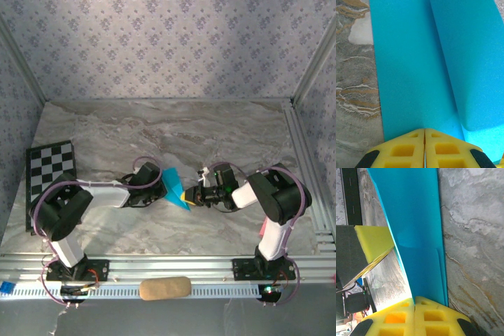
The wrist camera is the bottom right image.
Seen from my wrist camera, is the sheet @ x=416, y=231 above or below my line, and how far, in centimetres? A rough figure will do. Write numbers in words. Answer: up five centimetres
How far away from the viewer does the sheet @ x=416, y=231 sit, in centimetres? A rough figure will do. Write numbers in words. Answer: eight centimetres
